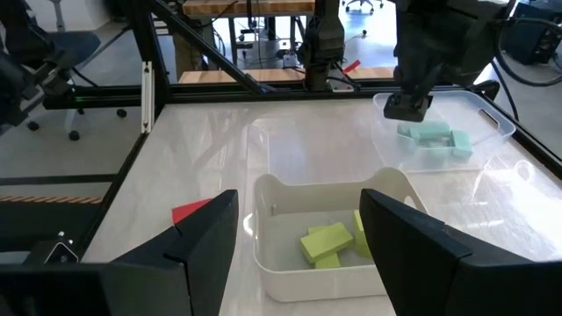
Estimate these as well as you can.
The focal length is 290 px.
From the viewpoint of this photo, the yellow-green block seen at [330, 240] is three hundred forty-seven millimetres away.
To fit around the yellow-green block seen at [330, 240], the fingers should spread thirty-two millimetres.
